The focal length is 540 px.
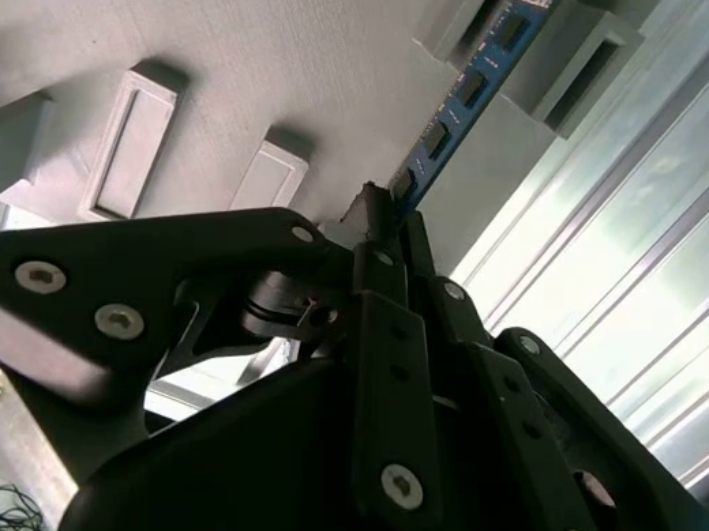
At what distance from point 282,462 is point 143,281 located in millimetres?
36

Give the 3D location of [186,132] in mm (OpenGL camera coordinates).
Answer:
(-58, 46, -184)

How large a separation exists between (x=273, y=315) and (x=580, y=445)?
2.61 inches

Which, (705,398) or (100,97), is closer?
(100,97)

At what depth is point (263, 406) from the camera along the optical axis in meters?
0.076

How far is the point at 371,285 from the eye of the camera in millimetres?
110

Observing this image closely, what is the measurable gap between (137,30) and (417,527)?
0.165 meters

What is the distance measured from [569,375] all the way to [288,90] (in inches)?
4.80

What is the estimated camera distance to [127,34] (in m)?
0.167

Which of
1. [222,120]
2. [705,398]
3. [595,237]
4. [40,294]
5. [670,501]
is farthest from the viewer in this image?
[705,398]

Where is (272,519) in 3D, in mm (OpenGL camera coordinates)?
(-10, -29, -62)

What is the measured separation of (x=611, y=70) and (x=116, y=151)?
0.156 m

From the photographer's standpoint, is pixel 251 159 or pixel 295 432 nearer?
pixel 295 432

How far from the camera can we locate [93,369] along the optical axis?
68 millimetres

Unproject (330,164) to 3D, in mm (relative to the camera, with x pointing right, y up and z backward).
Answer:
(-9, 36, -191)

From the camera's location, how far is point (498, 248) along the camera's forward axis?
21.9 centimetres

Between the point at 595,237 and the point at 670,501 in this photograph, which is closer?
the point at 670,501

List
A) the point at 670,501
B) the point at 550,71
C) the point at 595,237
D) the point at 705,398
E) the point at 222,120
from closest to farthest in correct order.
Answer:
the point at 670,501 < the point at 550,71 < the point at 222,120 < the point at 595,237 < the point at 705,398

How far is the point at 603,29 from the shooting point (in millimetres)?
149

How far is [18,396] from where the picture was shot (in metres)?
0.069

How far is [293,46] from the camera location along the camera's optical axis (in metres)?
0.171

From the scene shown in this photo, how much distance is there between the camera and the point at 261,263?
105mm
